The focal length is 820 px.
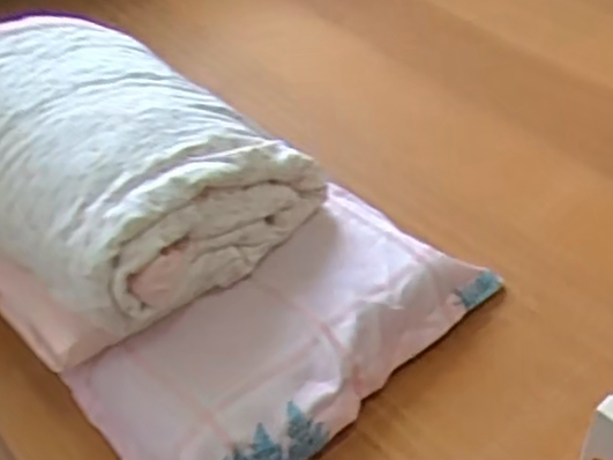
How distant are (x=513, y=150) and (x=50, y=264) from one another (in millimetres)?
744

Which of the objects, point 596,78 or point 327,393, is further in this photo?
point 596,78

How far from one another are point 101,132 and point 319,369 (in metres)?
0.361

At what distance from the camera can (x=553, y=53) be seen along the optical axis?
1617 mm

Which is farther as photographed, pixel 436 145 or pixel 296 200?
pixel 436 145

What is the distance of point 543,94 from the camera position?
4.879 feet

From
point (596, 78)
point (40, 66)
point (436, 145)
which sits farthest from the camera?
point (596, 78)

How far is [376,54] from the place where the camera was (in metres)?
1.558

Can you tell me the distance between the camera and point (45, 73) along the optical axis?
3.418 ft

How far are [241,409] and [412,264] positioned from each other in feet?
0.933

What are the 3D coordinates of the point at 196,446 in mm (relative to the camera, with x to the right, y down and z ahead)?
(-108, 213, 809)

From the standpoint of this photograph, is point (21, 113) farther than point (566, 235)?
No

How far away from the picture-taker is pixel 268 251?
38.63 inches

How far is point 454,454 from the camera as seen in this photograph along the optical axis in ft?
2.868

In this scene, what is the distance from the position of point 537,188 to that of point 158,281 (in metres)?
0.602

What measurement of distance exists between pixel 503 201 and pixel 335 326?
15.11 inches

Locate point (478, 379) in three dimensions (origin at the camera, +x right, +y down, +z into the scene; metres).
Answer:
(0.198, 0.172, 0.941)

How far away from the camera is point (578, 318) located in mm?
1011

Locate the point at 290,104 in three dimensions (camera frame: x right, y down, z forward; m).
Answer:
(-0.030, -0.234, 1.520)

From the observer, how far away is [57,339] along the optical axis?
2.929 feet

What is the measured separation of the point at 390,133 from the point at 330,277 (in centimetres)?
55.2

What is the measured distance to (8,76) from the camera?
1.040 meters

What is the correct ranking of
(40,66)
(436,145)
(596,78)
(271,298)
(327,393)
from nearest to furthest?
(327,393), (271,298), (40,66), (436,145), (596,78)
